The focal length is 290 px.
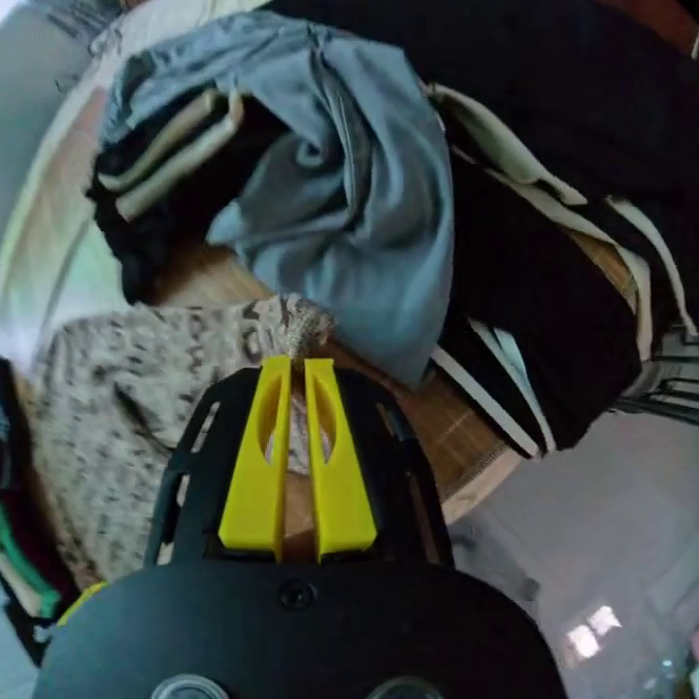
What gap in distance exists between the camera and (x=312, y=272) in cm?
26.4

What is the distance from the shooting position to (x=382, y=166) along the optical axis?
0.21 metres

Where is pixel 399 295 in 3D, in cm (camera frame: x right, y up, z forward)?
(4.1, 4.3, 23.8)

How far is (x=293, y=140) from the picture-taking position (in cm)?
23.1

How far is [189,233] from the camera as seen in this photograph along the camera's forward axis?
32.7 cm

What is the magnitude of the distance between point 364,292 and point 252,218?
121 millimetres

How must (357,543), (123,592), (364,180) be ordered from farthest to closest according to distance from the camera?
(364,180)
(357,543)
(123,592)

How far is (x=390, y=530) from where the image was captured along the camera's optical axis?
6.1 cm

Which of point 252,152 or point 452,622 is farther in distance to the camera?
point 252,152

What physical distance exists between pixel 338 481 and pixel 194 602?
44mm

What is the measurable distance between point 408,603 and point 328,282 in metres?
0.24

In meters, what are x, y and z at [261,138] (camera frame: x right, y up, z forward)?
(-0.088, 0.235, 0.269)

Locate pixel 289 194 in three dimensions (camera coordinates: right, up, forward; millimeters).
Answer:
(-49, 138, 240)

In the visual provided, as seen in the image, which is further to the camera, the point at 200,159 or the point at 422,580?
the point at 200,159

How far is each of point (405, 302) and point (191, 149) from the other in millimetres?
298

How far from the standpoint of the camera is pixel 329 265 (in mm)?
256

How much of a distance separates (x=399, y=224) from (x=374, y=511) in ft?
0.70

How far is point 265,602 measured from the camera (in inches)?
1.51

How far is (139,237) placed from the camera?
309 mm

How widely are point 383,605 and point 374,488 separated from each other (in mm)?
31

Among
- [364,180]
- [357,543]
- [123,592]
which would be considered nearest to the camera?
[123,592]

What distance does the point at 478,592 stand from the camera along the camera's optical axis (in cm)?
4.4
